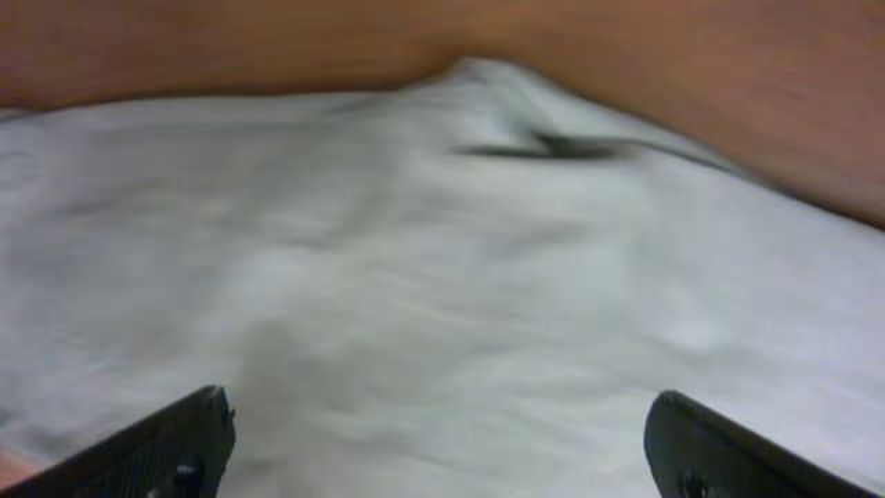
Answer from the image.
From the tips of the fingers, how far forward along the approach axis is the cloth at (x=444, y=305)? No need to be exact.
Approximately 14 cm.
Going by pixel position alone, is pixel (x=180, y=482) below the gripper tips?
Yes.
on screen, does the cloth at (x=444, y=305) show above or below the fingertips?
Above.
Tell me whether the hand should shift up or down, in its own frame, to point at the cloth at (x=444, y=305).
Down.
